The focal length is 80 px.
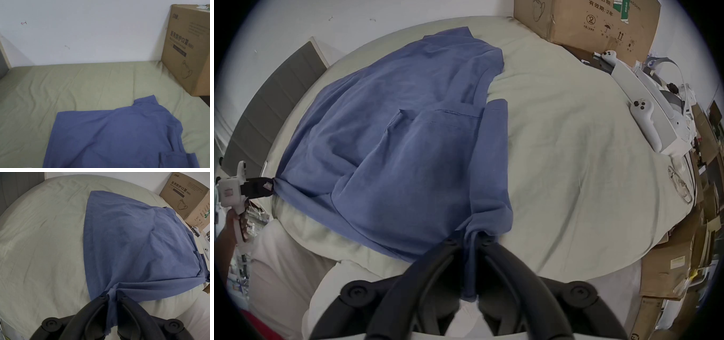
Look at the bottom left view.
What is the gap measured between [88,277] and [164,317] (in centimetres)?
18.2

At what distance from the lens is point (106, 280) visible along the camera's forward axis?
131mm

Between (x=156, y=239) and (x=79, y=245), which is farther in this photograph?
(x=156, y=239)

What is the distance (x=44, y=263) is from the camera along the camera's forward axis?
0.418 ft

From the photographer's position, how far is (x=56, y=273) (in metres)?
0.125

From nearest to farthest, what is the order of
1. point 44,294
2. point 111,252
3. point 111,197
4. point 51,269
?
point 44,294 → point 51,269 → point 111,252 → point 111,197

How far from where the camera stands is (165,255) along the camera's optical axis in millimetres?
179

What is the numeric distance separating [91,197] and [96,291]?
317 millimetres

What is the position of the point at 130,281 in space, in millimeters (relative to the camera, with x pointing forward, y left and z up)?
(134, -43, -44)

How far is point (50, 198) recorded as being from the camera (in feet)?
0.785

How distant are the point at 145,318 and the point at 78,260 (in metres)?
0.129

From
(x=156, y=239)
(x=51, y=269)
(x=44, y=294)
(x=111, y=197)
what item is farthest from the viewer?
(x=111, y=197)

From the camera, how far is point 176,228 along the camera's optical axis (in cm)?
28.6

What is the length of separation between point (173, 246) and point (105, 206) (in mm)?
260

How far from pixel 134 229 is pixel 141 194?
50.0 centimetres

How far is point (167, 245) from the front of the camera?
205 millimetres

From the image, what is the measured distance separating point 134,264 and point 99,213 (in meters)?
0.167

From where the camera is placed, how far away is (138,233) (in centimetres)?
19.2

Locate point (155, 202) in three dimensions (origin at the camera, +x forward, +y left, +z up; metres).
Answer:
(0.447, -0.360, 0.396)

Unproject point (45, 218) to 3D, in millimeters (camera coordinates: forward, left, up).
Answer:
(181, 169, 103)

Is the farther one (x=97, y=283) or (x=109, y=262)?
(x=109, y=262)

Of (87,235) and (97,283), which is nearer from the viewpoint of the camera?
(97,283)

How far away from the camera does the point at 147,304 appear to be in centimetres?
12.7
